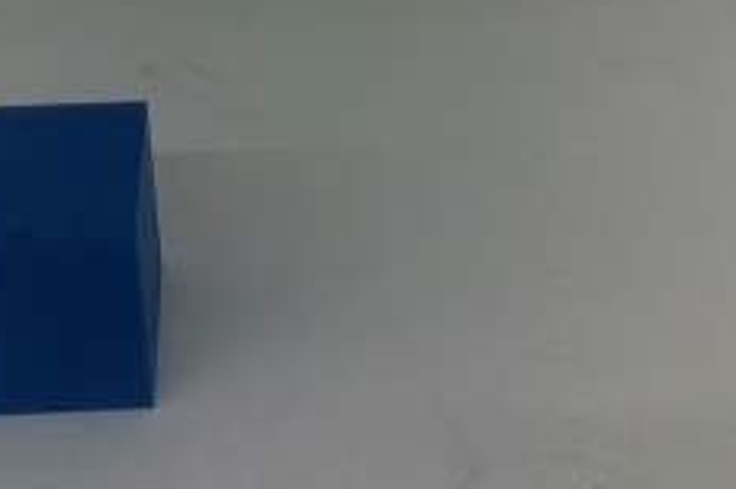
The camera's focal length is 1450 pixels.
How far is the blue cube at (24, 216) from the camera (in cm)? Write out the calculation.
True size ≈ 6.8 cm
Edges: (20, 109), (32, 414)
Size in pixels = sqrt((32 - 20)^2 + (414 - 109)^2) = 305 px
Depth = focal length * true size / size in pixels = 1450 * 6.8 / 305 = 32.3 cm
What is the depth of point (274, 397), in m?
0.325
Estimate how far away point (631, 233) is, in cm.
37.0
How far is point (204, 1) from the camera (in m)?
0.480
